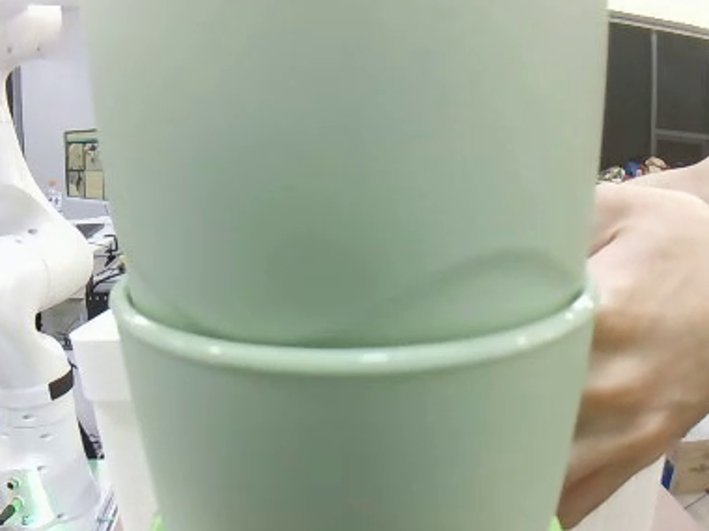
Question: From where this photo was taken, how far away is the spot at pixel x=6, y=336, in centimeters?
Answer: approx. 73 centimeters

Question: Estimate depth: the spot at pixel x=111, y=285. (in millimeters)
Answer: approx. 2295 millimeters

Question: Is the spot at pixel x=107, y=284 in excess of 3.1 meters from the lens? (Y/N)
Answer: N

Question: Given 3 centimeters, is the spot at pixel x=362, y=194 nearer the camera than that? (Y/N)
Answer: N

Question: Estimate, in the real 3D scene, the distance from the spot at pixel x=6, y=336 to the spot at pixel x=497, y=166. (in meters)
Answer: approx. 0.80 meters

